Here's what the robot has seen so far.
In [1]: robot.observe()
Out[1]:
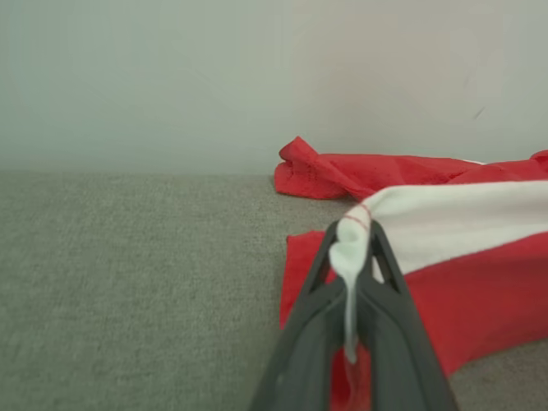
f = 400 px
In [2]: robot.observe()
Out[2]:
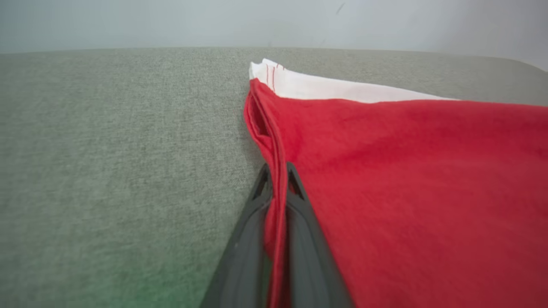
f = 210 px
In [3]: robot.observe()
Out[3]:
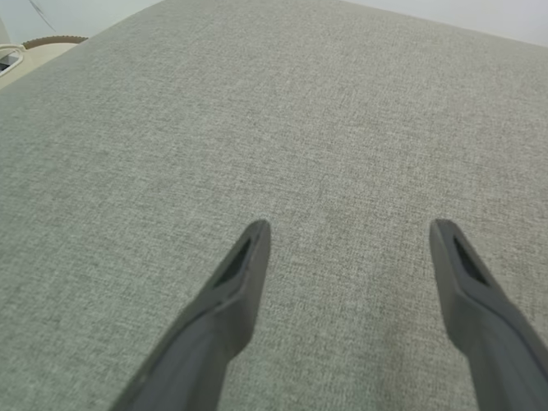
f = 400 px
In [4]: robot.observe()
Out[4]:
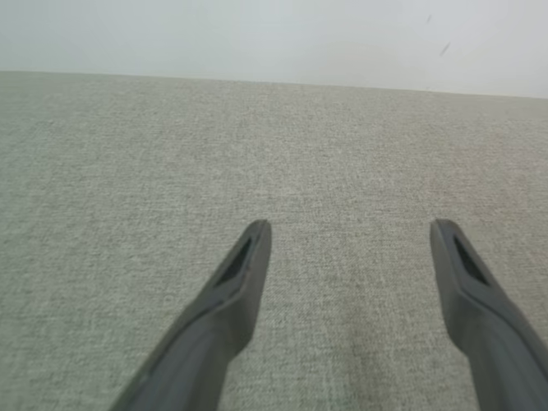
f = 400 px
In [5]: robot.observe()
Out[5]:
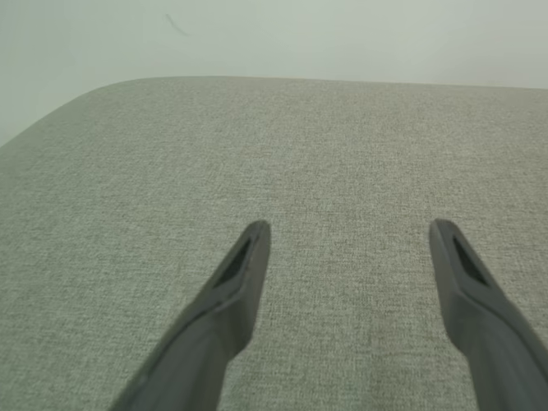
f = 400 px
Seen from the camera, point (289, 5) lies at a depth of 50.3 cm.
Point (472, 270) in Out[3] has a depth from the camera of 8.1 cm.
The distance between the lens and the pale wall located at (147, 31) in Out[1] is 30.3 cm.
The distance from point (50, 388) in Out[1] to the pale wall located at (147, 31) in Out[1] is 25.4 cm.
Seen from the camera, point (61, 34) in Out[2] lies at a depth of 24.2 cm.
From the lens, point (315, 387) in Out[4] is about 13.4 cm away.
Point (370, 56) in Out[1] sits 33.5 cm from the camera.
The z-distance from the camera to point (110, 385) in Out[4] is 13.5 cm.
